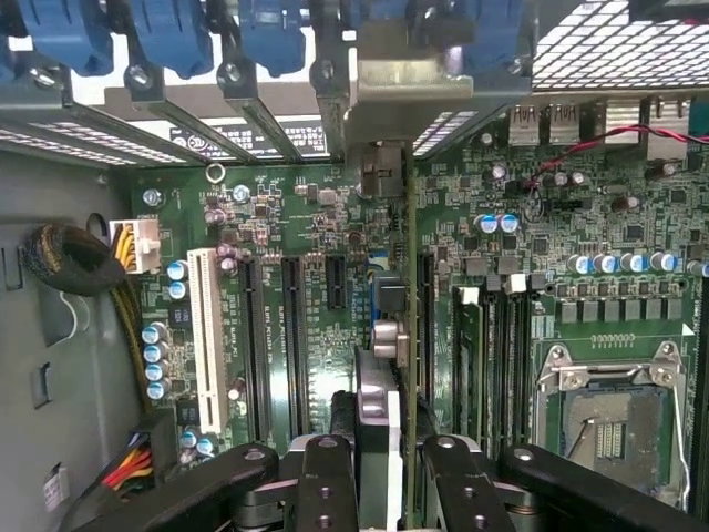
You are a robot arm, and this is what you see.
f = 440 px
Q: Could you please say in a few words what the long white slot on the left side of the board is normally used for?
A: Plugging in an expansion card
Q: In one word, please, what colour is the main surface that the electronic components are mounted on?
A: Green
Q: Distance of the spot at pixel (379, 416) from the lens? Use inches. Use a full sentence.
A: The estimated depth of the spot at pixel (379, 416) from the camera is 4.6 inches.
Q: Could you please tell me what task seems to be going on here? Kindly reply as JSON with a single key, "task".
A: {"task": "handling a part inside an open computer with a gripper"}
